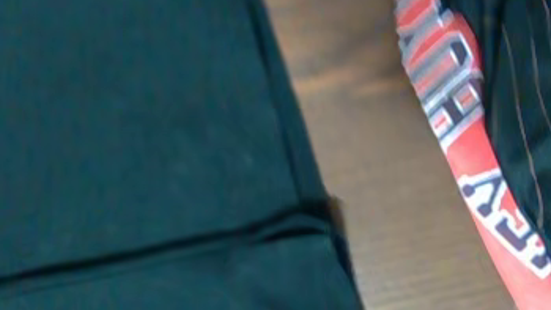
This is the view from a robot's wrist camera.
1. Find the depth of the point at <214, 274>.
Looks like 10.6 inches.
2. Estimate how far from the lens the point at <318, 230> is.
That's 10.4 inches.
3. depth of the point at <24, 103>
Approximately 11.4 inches.
4. Answer this for the image: the point at <537, 254> closer to the camera than the point at <81, 221>? Reply YES or NO.
YES
5. Estimate the camera's range to the point at <197, 170>.
10.8 inches, roughly.
6. From the camera, how far is the point at <178, 85>?
Looks like 11.1 inches.
7. distance the point at <81, 221> and the point at <197, 170>
approx 2.7 inches
